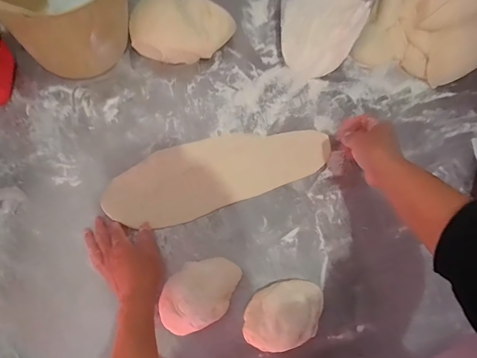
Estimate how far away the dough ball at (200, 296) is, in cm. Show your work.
Endpoints: (160, 295), (232, 295)
True span ≈ 10.7 cm
Span in the image = 232 − 160 = 72 px
Focal length ≈ 320 px
Distance from the camera = focal length × true span / span in the image = 320 × 10.7 / 72 = 47.6 cm
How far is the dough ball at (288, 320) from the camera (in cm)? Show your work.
Endpoints: (243, 314), (321, 314)
True span ≈ 11.4 cm
Span in the image = 321 − 243 = 78 px
Distance from the camera = focal length × true span / span in the image = 320 × 11.4 / 78 = 46.8 cm
